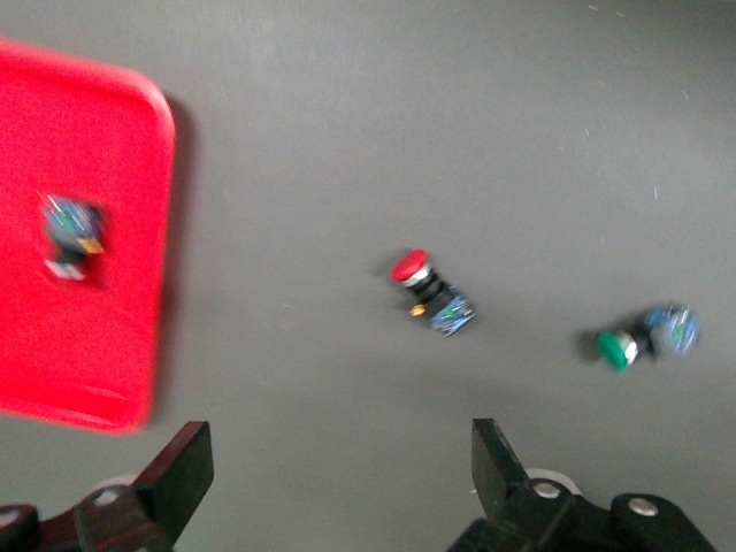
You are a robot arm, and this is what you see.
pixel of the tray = (82, 344)
